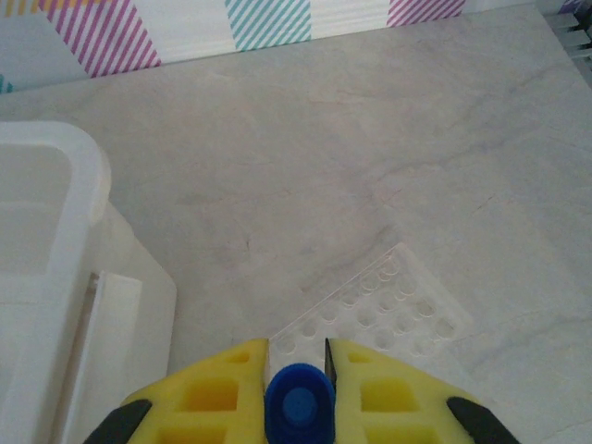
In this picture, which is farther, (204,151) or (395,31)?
(395,31)

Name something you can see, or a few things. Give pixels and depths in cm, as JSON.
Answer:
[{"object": "blue-capped tube", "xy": [299, 405], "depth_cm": 7.5}]

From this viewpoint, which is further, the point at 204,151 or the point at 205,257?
the point at 204,151

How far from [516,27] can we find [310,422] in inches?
19.31

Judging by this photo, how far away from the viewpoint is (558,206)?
31.5 centimetres

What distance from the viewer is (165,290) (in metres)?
0.272

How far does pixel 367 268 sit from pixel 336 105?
176mm

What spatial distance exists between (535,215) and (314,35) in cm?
29.6

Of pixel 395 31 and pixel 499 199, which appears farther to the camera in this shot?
pixel 395 31

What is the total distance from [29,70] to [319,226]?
370mm

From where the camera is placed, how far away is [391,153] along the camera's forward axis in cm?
34.8

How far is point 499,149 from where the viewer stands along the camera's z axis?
0.342 m

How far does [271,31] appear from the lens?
0.402 metres

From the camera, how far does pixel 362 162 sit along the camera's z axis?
1.136 ft

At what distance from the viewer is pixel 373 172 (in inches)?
13.41

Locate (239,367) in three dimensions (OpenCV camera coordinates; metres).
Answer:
(-0.011, 0.030, 0.076)

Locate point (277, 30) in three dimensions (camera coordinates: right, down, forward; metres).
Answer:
(-0.016, -0.214, 0.402)

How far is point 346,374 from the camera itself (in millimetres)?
71
